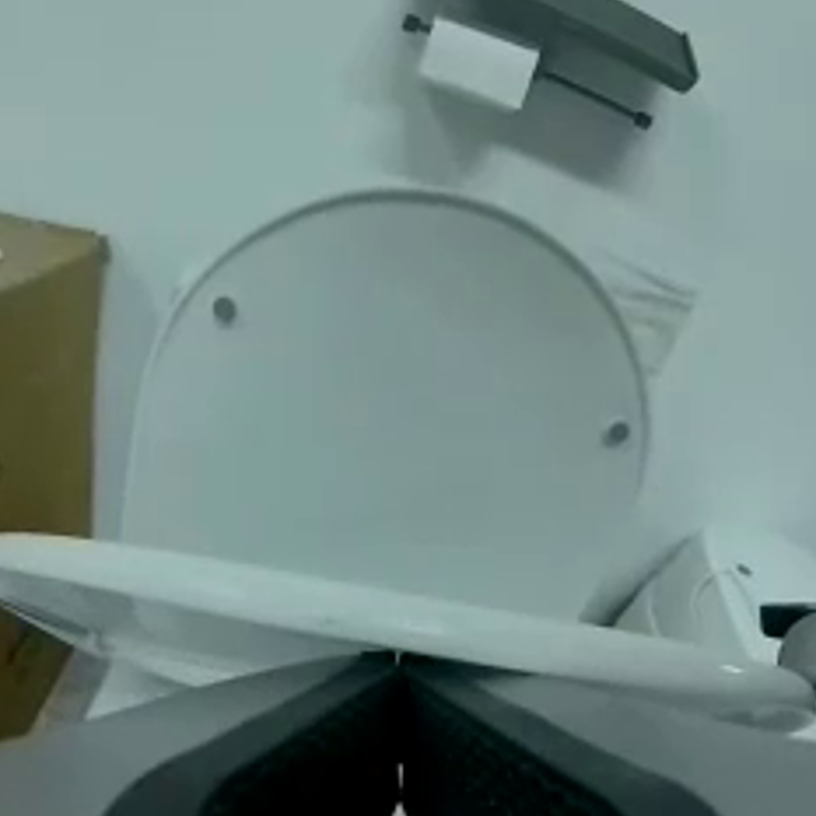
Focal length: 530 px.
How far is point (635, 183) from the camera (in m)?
0.562
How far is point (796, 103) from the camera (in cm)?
50.7
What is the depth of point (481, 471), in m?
0.356
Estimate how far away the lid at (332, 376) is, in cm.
36.0
